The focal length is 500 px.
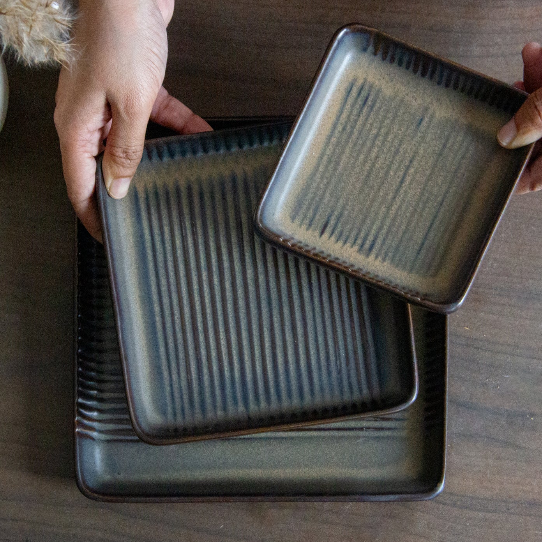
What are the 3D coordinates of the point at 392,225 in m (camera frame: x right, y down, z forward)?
(0.12, -0.04, 0.49)

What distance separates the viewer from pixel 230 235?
1.72 feet

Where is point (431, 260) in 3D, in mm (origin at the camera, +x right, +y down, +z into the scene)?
(157, -10, 492)

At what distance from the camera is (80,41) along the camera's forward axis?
0.45 m

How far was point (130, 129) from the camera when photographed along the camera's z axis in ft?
1.49

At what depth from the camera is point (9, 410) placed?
573 millimetres

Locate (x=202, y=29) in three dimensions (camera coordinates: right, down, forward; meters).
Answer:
(-0.08, -0.27, 0.57)

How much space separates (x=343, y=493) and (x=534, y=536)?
9.6 inches

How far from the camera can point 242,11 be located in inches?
22.3

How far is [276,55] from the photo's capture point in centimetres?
57

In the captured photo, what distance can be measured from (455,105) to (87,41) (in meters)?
0.35

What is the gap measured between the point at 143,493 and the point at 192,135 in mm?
372

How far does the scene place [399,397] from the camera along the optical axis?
0.50m

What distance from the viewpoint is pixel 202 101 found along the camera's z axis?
567mm

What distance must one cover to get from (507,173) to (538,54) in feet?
0.45

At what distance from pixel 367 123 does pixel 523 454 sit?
41 centimetres

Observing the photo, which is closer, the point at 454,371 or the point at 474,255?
the point at 474,255

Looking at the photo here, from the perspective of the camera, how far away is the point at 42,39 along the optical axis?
41 centimetres

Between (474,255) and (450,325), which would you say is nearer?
(474,255)

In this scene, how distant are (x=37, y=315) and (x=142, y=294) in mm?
148
